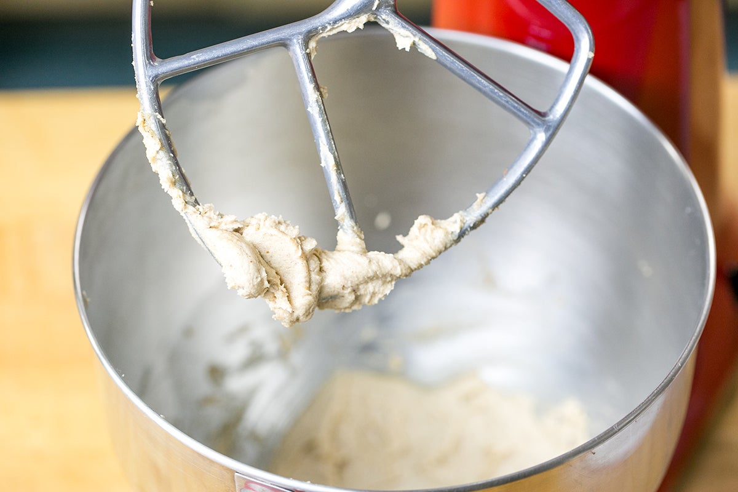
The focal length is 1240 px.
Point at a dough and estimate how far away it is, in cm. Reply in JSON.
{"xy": [296, 254], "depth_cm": 36.7}
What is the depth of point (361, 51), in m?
0.47
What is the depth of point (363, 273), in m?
0.38
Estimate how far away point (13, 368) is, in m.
0.49
